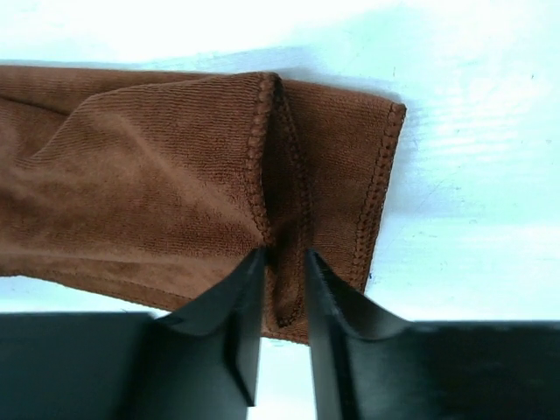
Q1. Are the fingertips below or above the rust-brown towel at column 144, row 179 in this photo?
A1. below

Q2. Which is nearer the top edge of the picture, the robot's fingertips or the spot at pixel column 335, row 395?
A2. the robot's fingertips

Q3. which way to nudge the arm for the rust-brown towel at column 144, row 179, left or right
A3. left

